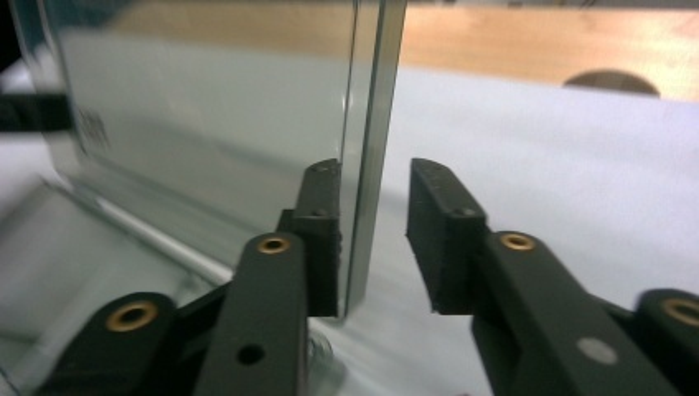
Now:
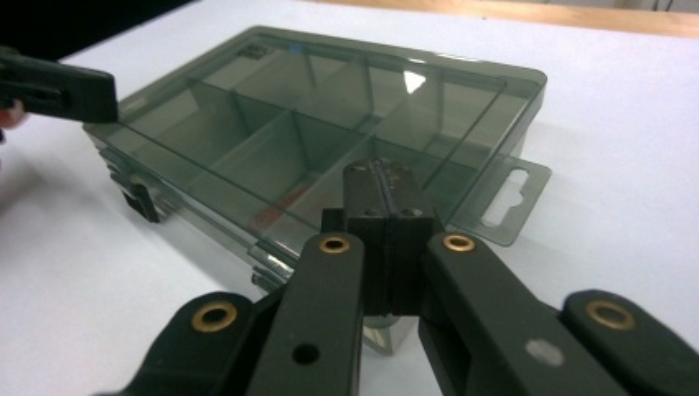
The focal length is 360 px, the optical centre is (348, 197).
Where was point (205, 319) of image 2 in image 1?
on the gripper
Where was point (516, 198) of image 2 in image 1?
out of view
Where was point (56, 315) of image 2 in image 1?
out of view
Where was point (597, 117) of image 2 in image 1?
hidden
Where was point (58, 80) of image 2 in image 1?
moved
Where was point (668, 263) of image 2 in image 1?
out of view
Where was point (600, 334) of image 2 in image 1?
on the gripper
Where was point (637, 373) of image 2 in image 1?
on the gripper
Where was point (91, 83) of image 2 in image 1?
moved
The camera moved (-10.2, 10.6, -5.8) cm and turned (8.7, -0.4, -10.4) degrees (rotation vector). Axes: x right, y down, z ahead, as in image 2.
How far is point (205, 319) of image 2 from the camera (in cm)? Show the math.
Match in image 1: it moves with the camera, so can't triangulate
Depth ≈ 5.4 cm
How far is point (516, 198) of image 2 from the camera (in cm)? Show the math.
Match in image 1: out of view, so can't triangulate
Depth ≈ 13.0 cm
